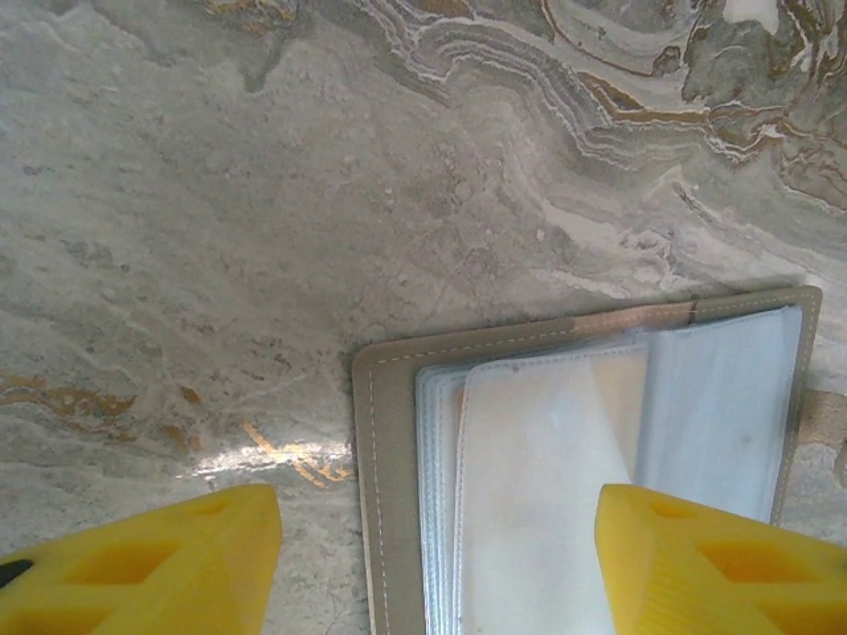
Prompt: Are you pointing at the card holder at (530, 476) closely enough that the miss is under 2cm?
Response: no

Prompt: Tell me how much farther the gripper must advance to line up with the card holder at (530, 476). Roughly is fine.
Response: About 4cm, forward only.

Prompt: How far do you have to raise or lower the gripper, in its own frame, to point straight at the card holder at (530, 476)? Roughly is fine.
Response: Go 3cm down.

